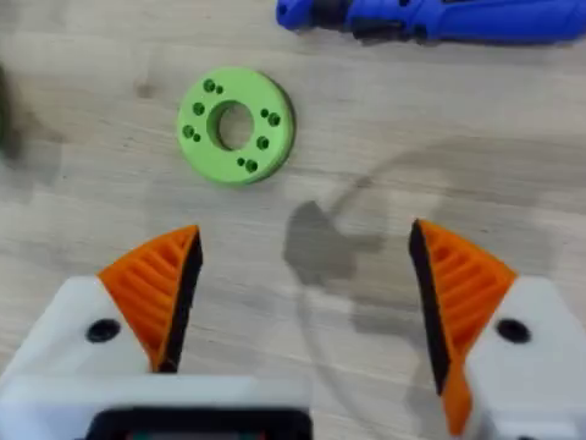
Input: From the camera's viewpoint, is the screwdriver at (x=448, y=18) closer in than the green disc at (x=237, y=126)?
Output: yes
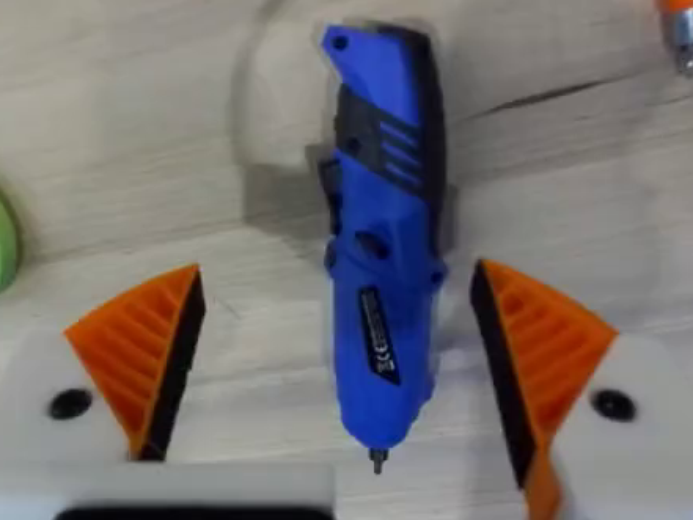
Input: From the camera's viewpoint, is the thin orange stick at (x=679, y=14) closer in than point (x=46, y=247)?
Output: yes
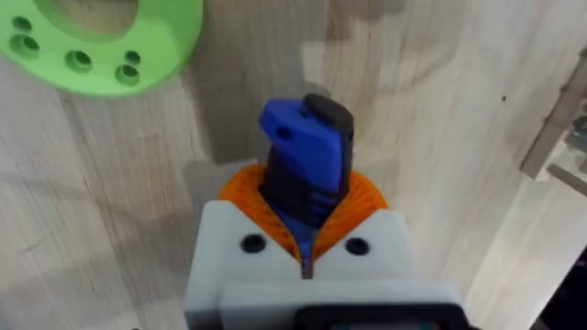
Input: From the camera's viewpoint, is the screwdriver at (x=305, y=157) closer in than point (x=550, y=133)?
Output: yes
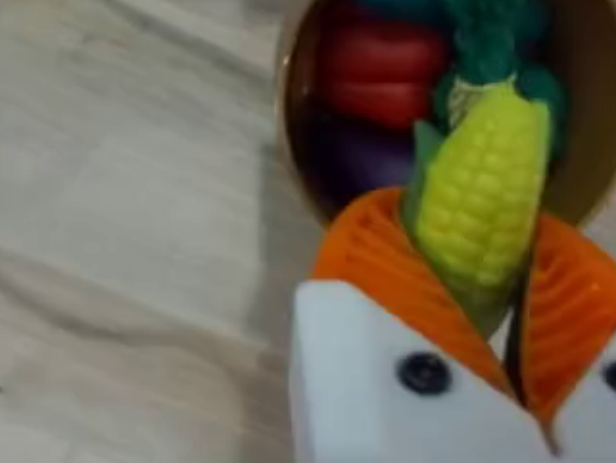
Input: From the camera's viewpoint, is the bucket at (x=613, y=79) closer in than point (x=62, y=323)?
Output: yes
